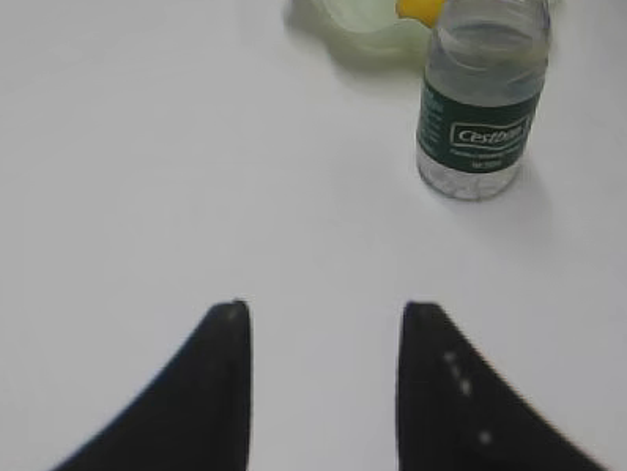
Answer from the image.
How far back from the lens is the bottle seen at (x=482, y=85)? In centimeters, please. A rough figure will do. Format: JSON
Answer:
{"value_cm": 38}
depth of point (x=547, y=22)
In centimeters, please. A rough figure will do. Format: JSON
Answer:
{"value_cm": 37}
camera to point (x=605, y=43) distance pls
In centimeters, please. A rough figure will do. Format: JSON
Answer:
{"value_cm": 54}
From the camera, how far is point (x=268, y=156)? In centimeters, please. A rough figure will do. Format: JSON
Answer:
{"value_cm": 47}
How far into the scene is point (x=298, y=306), counting from the camera? In centimeters, please. A rough figure will do. Format: JSON
Answer:
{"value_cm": 41}
Give me the depth of point (x=74, y=393). In centimeters, please. A rough figure will do. Format: JSON
Answer:
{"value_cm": 38}
What's the range from the camera to point (x=399, y=40)? In centimeters, please. A rough figure will do. Format: JSON
Answer:
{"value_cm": 50}
distance from camera to point (x=624, y=314)? In centimeters, please. A rough figure will do. Format: JSON
Answer:
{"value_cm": 41}
